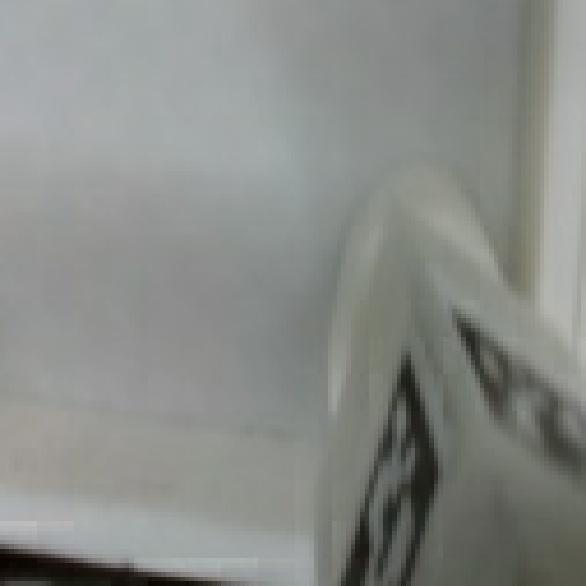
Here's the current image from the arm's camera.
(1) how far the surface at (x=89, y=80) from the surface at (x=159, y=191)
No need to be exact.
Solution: 18mm.
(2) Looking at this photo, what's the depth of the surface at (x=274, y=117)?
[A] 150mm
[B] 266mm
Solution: A
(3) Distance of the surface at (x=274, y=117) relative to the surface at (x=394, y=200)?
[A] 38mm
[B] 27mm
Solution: B
